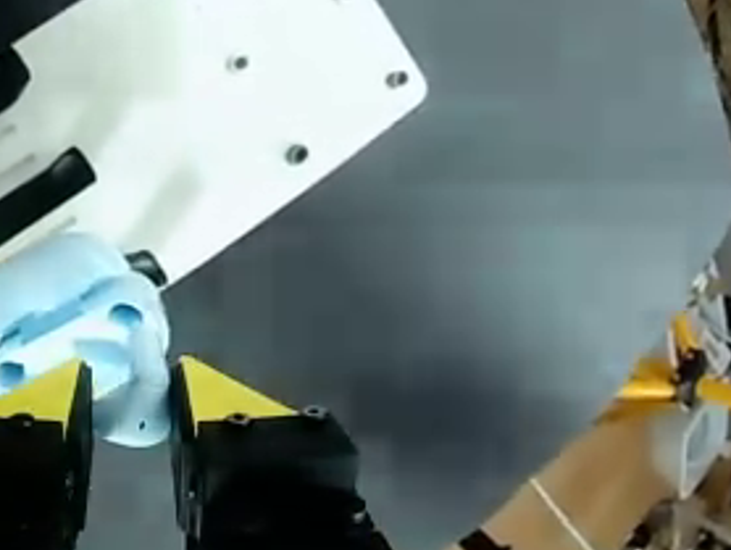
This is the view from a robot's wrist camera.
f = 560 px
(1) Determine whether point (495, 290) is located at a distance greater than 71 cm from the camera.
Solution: No.
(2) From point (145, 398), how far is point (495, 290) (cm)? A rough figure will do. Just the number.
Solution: 33
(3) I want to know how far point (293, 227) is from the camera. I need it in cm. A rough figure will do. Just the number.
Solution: 33
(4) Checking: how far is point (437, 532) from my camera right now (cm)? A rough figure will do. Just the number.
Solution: 43
